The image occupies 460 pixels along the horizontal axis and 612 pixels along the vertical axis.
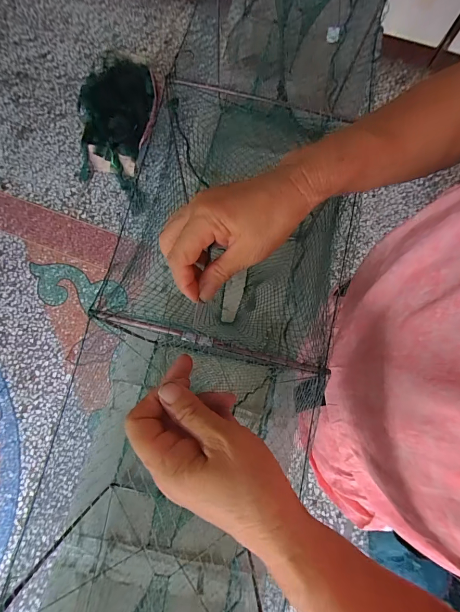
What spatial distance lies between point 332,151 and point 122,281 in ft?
3.738

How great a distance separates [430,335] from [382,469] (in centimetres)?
10.0

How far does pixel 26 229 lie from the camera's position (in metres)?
1.238

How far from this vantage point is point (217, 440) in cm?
18.5

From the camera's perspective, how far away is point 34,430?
3.651ft

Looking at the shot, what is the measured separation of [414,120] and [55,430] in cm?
128.8

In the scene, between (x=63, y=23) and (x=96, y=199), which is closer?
(x=96, y=199)

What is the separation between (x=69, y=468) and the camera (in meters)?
1.094

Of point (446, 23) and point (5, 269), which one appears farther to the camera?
point (446, 23)

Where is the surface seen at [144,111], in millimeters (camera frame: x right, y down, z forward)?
(-325, -740, 1213)

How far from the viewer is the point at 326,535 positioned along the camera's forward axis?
199 millimetres

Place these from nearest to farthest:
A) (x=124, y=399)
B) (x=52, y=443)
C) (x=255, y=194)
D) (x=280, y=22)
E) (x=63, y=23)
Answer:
(x=255, y=194), (x=124, y=399), (x=280, y=22), (x=52, y=443), (x=63, y=23)

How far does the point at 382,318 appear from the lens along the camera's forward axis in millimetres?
259

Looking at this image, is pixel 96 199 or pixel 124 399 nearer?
pixel 124 399

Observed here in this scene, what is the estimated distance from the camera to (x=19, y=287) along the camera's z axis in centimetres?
120.1

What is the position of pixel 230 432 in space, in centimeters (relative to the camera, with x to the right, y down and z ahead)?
(0.0, 7.5, 19.0)

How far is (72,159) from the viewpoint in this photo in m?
1.304

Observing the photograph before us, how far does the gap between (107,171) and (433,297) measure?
1.377 metres

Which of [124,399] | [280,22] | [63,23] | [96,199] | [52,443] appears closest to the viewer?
[124,399]

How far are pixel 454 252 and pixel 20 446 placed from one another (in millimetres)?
1349

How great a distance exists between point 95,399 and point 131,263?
0.534 m

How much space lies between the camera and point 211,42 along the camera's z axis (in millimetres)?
1429

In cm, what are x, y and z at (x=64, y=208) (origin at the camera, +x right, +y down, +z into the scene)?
(-65.4, -38.5, 126.1)
